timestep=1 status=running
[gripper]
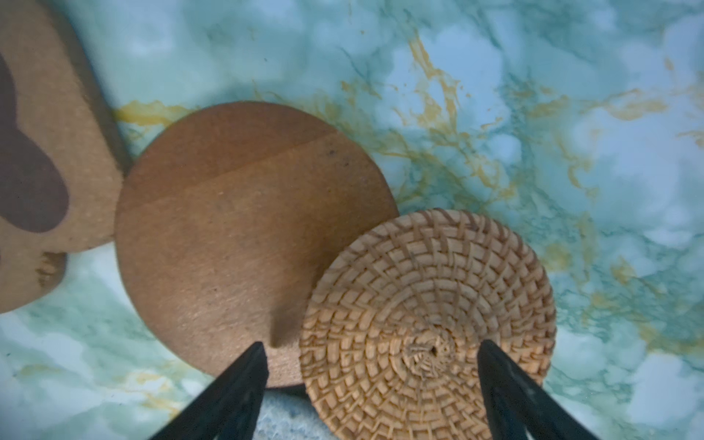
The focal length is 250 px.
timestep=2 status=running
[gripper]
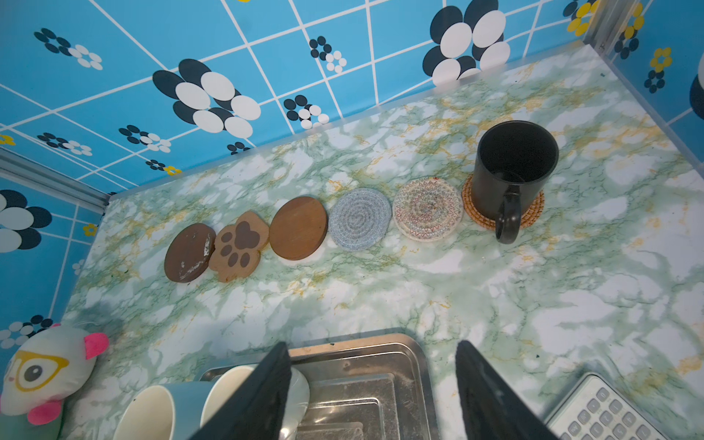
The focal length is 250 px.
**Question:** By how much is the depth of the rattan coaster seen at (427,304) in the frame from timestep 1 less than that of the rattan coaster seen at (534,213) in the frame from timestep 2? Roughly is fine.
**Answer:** 24 cm

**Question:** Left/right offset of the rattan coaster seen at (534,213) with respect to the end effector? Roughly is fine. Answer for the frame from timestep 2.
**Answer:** right by 23 cm

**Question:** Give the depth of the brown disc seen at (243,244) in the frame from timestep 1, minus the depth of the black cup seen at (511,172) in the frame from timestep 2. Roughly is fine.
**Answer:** -25 cm

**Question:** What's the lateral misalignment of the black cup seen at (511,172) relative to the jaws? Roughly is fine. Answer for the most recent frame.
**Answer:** right by 20 cm

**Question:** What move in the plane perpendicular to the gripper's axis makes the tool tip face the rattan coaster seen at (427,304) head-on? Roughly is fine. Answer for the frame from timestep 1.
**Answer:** right by 2 cm and up by 2 cm

